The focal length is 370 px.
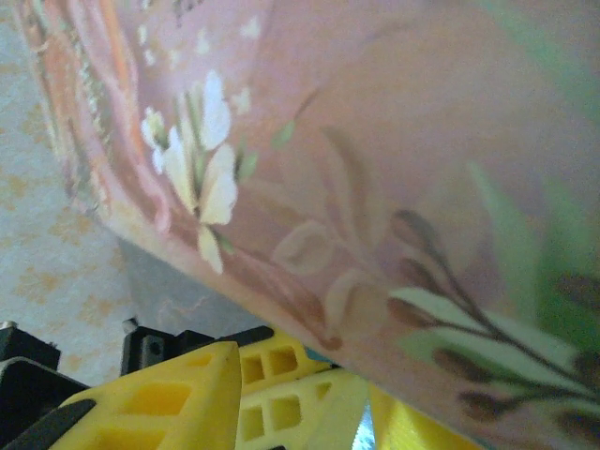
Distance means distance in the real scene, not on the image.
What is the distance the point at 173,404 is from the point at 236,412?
24mm

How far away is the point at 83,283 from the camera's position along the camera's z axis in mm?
558

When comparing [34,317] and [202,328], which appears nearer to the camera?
[202,328]

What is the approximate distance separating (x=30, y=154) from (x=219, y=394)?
54.9cm

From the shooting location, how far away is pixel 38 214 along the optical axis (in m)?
0.501

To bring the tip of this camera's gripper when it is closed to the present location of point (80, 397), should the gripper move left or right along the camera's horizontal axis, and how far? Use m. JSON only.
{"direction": "left", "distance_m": 0.041}

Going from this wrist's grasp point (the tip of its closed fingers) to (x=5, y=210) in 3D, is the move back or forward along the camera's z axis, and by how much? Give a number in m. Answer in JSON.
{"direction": "forward", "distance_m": 0.383}

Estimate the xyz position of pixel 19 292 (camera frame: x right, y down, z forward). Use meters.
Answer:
(-0.396, 0.099, 0.505)

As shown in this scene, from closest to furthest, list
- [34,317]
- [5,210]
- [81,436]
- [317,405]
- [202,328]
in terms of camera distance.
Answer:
[81,436] < [317,405] < [202,328] < [5,210] < [34,317]

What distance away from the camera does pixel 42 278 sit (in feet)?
1.705

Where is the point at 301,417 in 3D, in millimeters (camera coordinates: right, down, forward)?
(-1, 64, 119)

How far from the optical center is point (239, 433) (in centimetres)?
12.1

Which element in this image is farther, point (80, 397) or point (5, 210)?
point (5, 210)

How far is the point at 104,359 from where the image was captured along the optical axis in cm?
60.3

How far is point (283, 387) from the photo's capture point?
0.124m

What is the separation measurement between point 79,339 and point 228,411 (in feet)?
1.999

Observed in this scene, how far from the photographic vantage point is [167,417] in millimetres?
59

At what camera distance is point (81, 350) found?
57.5 centimetres

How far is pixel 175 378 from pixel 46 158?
0.546 m

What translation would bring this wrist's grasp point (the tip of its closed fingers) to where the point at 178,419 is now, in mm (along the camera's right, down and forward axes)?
(-21, -3, -35)

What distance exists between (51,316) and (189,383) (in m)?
0.595

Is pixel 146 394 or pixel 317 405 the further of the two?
pixel 317 405

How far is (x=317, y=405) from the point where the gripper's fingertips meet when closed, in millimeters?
34

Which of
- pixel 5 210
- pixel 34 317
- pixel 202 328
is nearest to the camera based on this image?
pixel 202 328

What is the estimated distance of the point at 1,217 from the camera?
47.5 centimetres

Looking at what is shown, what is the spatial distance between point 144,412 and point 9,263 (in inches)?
21.94

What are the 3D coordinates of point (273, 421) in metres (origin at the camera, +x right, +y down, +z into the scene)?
(-0.010, 0.065, 0.120)
